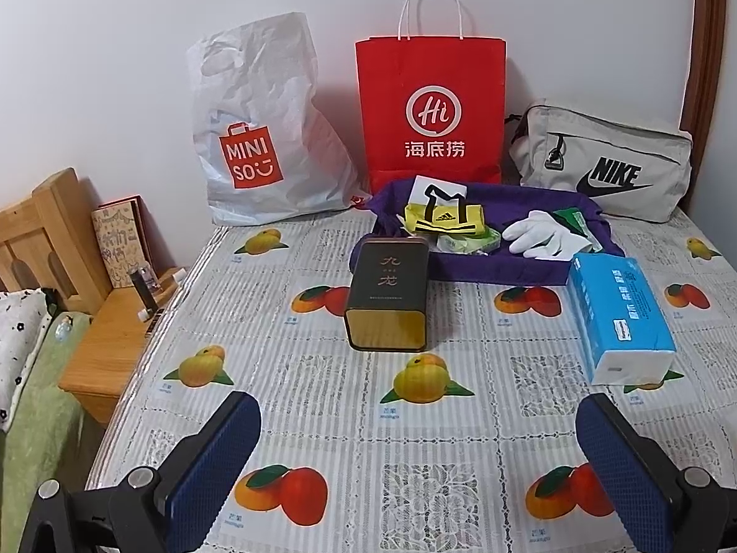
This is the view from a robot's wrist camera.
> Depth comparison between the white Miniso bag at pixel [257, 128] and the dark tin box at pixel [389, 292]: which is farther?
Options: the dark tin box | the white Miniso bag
the white Miniso bag
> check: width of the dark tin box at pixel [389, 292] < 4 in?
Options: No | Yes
Yes
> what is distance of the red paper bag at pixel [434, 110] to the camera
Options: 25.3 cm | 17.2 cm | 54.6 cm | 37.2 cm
54.6 cm
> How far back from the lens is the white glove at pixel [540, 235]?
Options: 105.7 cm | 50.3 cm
50.3 cm
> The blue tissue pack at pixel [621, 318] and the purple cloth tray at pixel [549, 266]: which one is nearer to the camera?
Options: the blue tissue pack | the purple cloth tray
the blue tissue pack
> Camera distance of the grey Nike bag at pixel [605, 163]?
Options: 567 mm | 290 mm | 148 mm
567 mm
